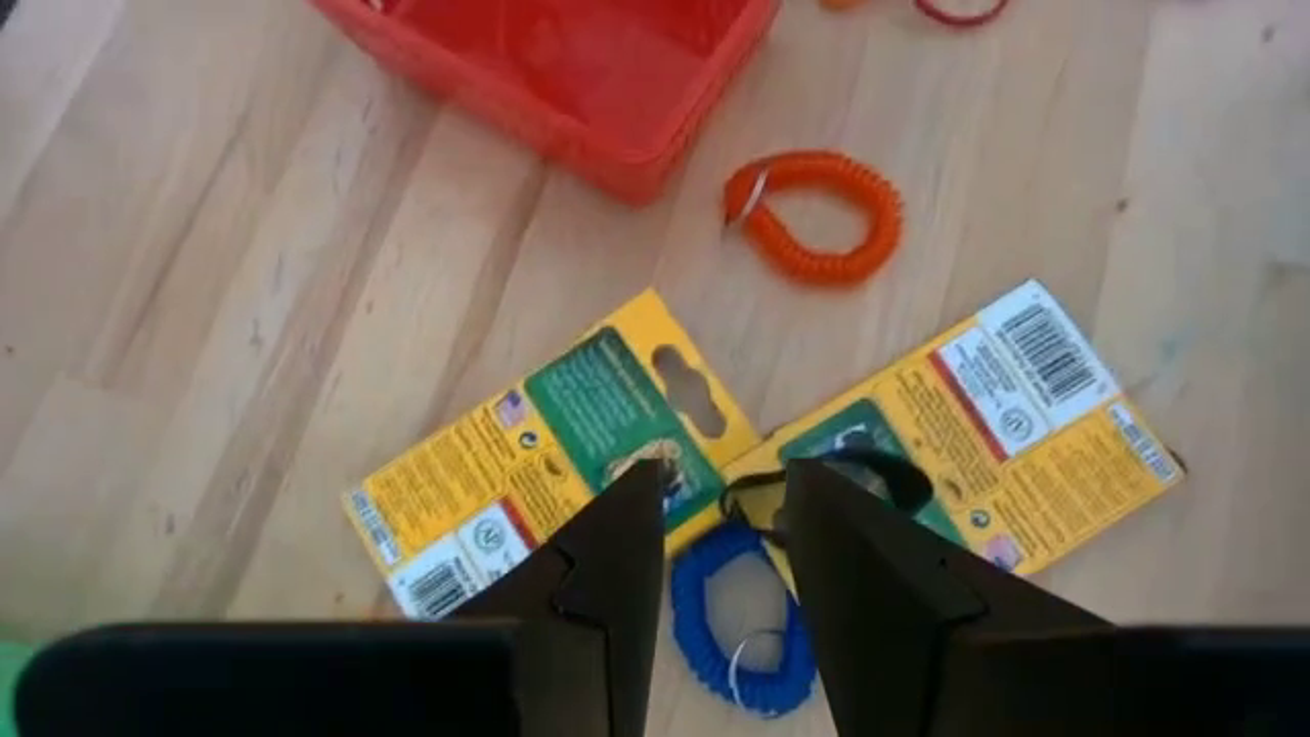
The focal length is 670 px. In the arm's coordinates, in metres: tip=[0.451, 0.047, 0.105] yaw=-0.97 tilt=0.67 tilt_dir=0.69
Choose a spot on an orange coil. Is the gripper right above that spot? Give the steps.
Orange coil: at (821, 170)
Going straight down, the gripper lands at: (715, 528)
Offset right in the image ≈ 0.038 m
Offset up in the image ≈ 0.116 m
Image right, in the arm's axes = (cos(yaw), sin(yaw)) = (cos(-0.97), sin(-0.97)) = (0.565, -0.825)
Image up, in the arm's axes = (-sin(yaw), cos(yaw)) = (0.825, 0.565)
Move = offset right × image right + offset up × image up = 0.038 × (0.565, -0.825) + 0.116 × (0.825, 0.565) = (0.117, 0.034) m
Goal = tip + move = (0.451, 0.047) + (0.117, 0.034) = (0.568, 0.081) m
Length of the move = √(0.117² + 0.034²) = 0.122 m
Lined up (within 0.02 m)? 0.122 ≥ 0.02, so no
